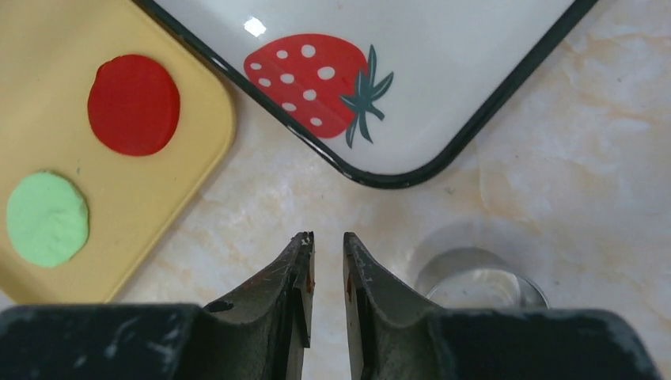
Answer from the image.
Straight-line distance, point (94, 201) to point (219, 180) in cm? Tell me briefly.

The distance is about 9.3 centimetres.

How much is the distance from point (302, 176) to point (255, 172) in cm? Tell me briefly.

About 3.0 centimetres.

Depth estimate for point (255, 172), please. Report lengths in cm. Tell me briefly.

Close to 21.9 centimetres.

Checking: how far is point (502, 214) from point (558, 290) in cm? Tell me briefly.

Straight line: 5.9 centimetres.

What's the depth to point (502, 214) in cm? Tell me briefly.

Around 20.4 centimetres.

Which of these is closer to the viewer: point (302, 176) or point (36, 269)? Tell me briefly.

Point (302, 176) is nearer.

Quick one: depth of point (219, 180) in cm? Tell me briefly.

Close to 22.2 centimetres.

